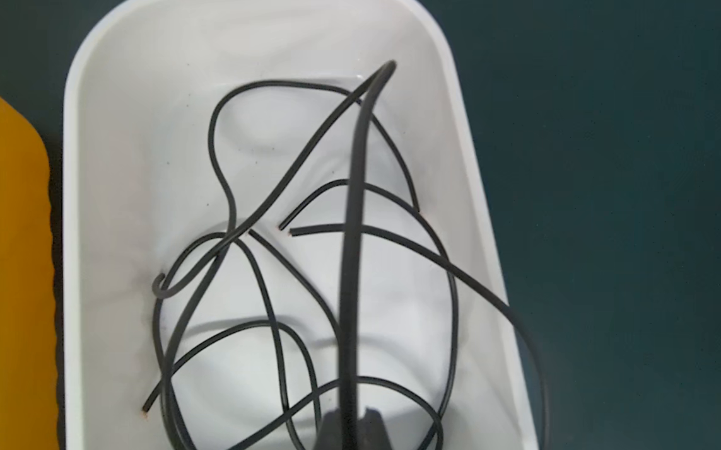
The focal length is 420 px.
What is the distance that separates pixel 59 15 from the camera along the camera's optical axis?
0.236m

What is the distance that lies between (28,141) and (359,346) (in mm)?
184

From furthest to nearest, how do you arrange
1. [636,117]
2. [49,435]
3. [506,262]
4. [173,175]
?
[636,117], [506,262], [173,175], [49,435]

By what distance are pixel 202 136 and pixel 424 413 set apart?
178mm

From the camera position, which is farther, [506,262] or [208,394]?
[506,262]

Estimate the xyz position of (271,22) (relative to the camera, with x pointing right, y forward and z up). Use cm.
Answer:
(-4.4, 20.2, 9.4)

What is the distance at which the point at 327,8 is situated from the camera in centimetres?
19.9

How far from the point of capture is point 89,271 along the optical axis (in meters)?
0.160

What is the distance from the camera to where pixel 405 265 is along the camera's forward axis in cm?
23.0

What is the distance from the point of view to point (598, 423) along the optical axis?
0.234 metres

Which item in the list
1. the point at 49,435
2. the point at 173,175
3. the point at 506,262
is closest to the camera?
the point at 49,435

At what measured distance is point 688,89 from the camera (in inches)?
10.79

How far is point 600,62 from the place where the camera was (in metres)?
0.270

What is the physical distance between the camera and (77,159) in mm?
160

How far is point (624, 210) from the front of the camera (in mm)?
256

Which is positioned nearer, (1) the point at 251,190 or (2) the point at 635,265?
(1) the point at 251,190

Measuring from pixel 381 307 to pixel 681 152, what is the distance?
0.687 ft

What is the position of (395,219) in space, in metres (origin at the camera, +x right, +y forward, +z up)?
(0.019, 0.233, 0.004)

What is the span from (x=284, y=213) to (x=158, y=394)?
9.8 cm

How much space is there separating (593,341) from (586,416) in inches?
1.45

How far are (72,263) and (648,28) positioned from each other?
349 millimetres

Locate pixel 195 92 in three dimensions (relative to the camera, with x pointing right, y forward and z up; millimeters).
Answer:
(-90, 225, 68)

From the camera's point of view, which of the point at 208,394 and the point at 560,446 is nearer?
the point at 208,394
